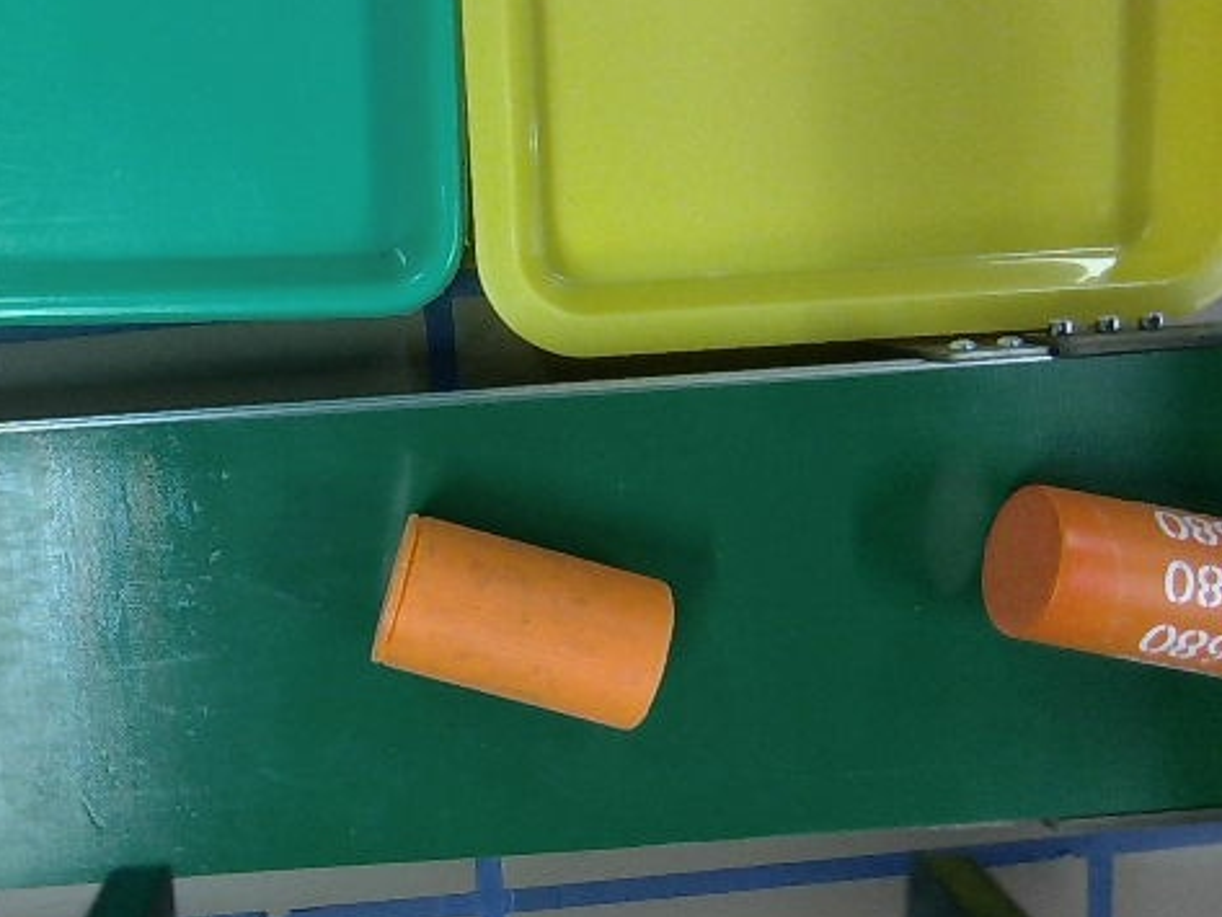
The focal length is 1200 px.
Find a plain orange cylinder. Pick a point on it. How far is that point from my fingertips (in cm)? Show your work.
Where the fingertips would meet: at (532, 887), depth ≈ 16.0 cm
Plain orange cylinder: at (510, 621), depth ≈ 34.9 cm
Ahead = object depth − fingertip depth = 34.9 − 16.0 = 18.9 cm
Right of the fingertips ≈ 0.7 cm
Down from the fingertips ≈ -0.9 cm
Straight-line distance = √(ahead² + right² + down²) = √(18.9² + 0.7² + (-0.9)²) = 18.9 cm
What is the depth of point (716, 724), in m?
0.385
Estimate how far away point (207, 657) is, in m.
0.380
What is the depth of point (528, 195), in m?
0.410
